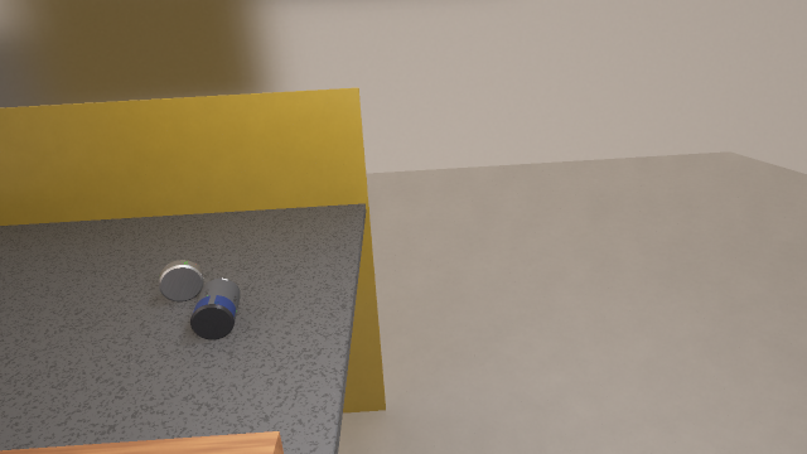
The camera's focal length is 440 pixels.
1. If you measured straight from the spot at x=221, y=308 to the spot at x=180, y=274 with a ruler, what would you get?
20 cm
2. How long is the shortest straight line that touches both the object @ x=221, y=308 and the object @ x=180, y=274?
7 cm
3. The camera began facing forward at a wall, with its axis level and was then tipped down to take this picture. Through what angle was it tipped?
22°
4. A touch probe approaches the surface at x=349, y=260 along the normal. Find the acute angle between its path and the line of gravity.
0°
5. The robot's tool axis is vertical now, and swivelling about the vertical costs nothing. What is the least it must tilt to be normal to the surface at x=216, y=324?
90°
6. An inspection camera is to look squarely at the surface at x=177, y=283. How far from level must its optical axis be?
0°
